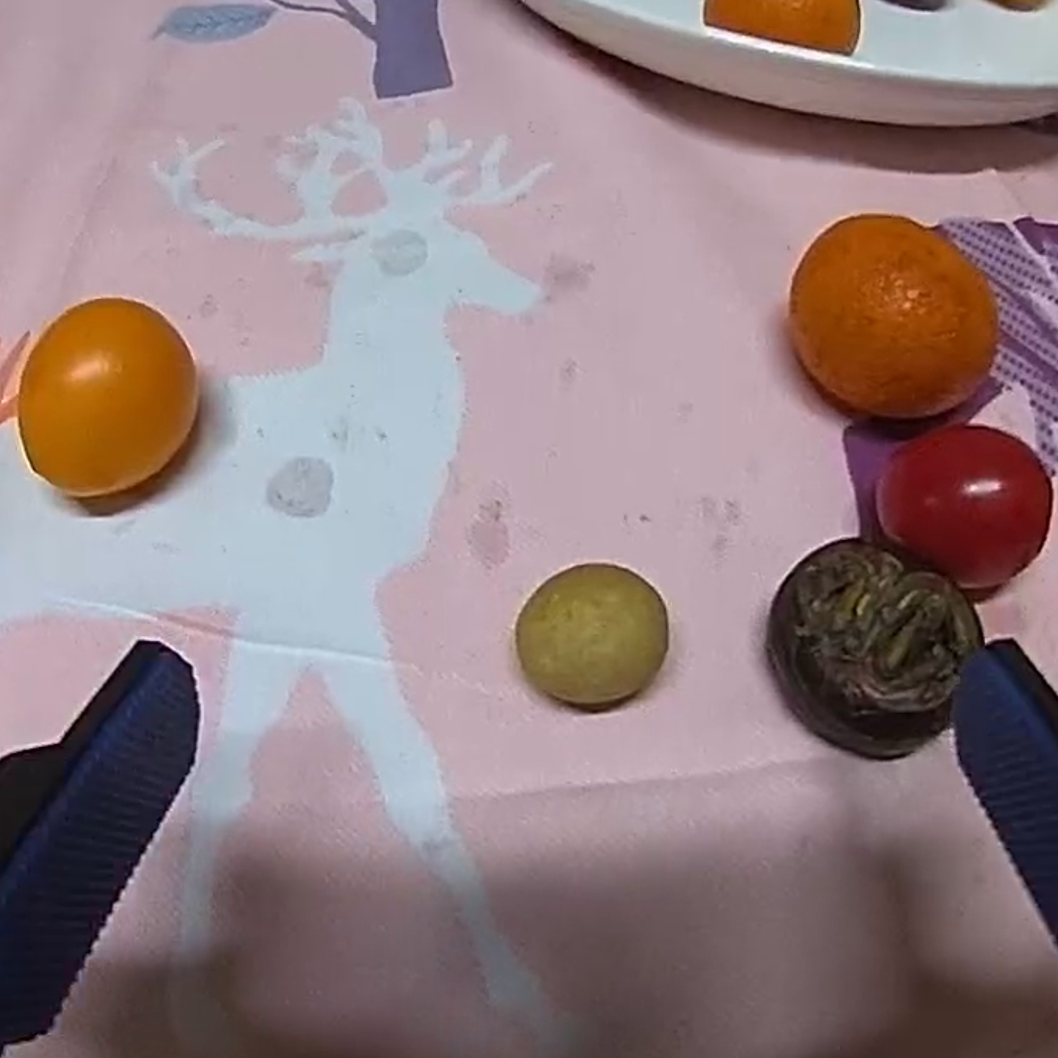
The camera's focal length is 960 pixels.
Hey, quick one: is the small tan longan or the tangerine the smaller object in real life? the small tan longan
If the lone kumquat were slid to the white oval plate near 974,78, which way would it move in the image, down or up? up
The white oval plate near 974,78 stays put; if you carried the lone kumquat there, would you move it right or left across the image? right
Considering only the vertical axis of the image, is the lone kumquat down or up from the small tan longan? up
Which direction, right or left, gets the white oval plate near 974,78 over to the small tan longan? left
